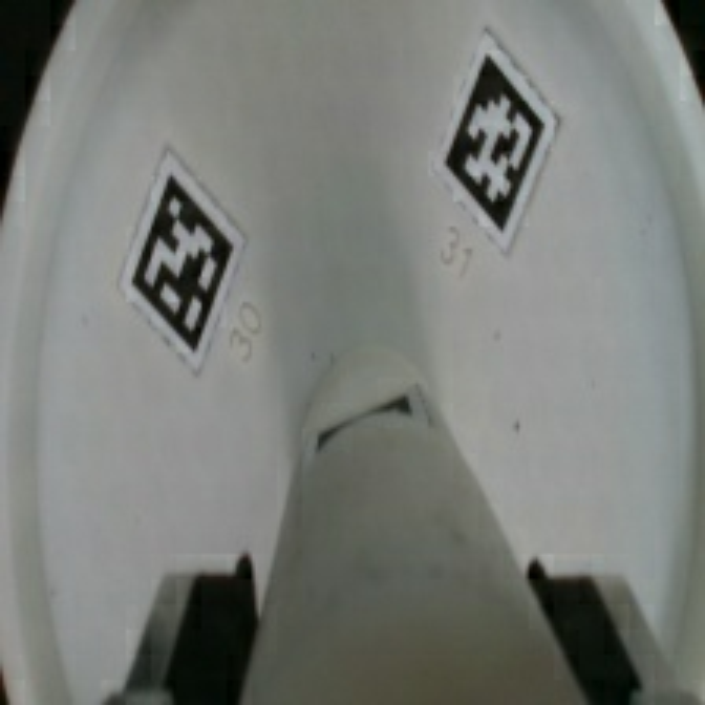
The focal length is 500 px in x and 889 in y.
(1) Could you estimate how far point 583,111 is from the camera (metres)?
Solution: About 0.137 m.
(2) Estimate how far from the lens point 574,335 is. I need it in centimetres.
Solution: About 14.2 cm.
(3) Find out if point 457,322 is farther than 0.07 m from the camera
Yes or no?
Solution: Yes.
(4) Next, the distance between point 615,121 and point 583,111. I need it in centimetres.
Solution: About 0.9 cm.
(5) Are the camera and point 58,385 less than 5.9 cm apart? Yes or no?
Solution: No.
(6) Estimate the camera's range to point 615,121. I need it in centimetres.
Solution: About 13.7 cm.
